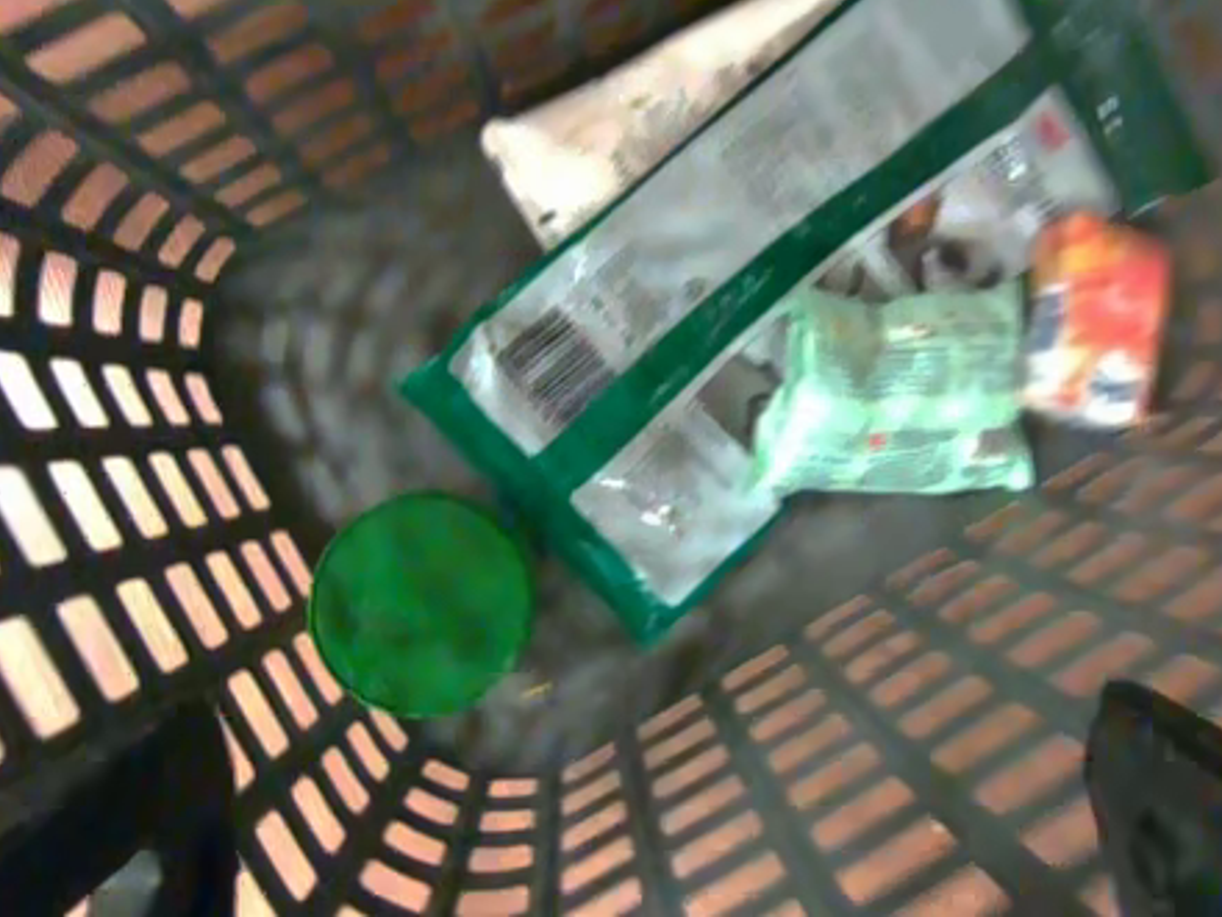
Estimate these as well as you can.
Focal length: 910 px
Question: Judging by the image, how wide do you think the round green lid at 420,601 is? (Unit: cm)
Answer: It's about 6.6 cm across.

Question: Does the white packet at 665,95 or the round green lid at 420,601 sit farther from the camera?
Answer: The white packet is farther.

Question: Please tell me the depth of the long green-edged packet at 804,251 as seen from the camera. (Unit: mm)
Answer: The long green-edged packet at 804,251 sits about 341 mm away.

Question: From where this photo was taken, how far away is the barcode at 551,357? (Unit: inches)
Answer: Roughly 13.1 in.

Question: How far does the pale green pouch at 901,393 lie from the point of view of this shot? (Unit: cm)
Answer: Estimated at 32.1 cm.

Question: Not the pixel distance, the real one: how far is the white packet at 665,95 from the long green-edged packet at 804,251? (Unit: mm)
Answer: Straight line: 77 mm.

